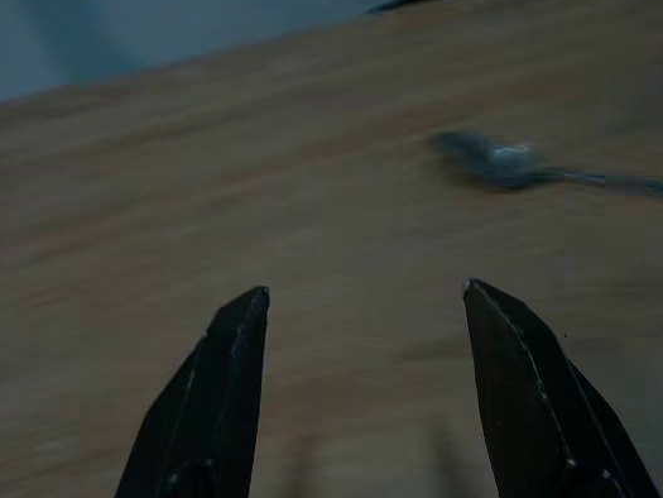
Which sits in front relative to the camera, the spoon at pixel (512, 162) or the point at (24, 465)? The point at (24, 465)
